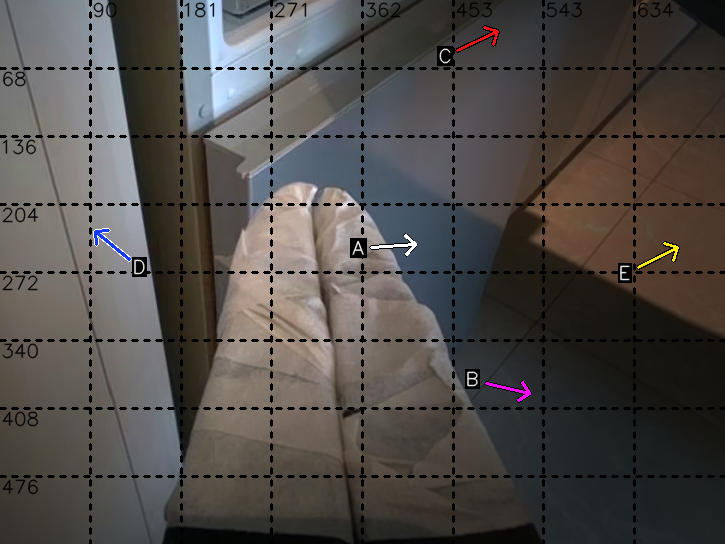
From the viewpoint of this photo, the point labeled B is 139 centimetres away.
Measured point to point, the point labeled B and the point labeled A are 63 centimetres apart.
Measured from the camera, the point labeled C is 76 centimetres away.
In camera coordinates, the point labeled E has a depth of 171 centimetres.
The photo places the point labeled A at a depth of 87 centimetres.
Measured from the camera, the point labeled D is 51 centimetres away.
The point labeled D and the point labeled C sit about 47 centimetres from each other.
